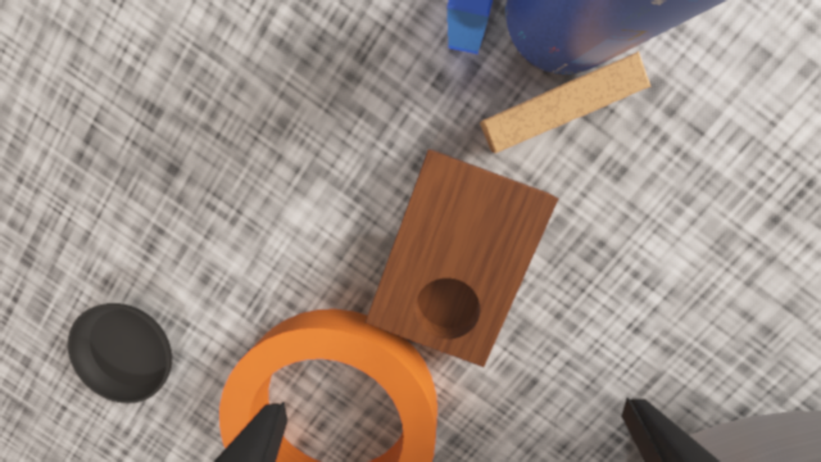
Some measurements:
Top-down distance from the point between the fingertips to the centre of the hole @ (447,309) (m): 0.004
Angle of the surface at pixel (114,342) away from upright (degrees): 90
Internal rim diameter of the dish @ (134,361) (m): 0.053
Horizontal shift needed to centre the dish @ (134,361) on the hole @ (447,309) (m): 0.174
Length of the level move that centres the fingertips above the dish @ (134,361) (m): 0.178
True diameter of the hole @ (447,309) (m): 0.029
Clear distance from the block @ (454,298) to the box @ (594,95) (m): 0.008
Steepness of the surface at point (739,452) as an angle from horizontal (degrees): 70
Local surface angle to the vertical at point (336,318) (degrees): 0
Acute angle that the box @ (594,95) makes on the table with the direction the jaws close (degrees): 23
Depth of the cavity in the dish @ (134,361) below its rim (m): 0.008
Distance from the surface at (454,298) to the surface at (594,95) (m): 0.106
